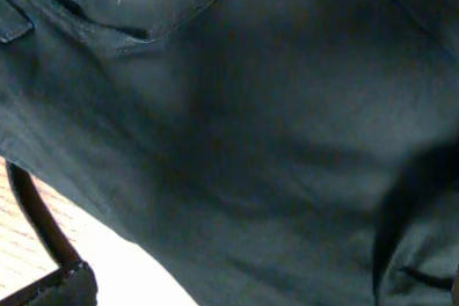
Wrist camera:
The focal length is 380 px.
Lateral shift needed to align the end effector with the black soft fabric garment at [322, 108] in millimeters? 30mm to the right
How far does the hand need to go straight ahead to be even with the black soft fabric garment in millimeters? approx. 114mm
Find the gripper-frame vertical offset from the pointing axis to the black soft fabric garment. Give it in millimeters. 4mm up
